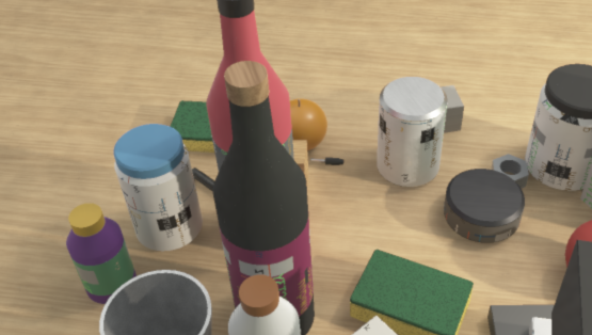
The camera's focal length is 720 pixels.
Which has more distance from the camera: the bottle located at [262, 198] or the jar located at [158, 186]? jar
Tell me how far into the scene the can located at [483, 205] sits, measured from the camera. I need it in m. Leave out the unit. 0.760
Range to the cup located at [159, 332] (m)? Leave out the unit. 0.675
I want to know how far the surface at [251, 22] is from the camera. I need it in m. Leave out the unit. 0.598
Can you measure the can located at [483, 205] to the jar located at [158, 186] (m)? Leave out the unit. 0.336
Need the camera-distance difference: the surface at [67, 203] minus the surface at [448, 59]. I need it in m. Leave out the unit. -0.154
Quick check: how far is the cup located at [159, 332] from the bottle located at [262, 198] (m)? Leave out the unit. 0.200
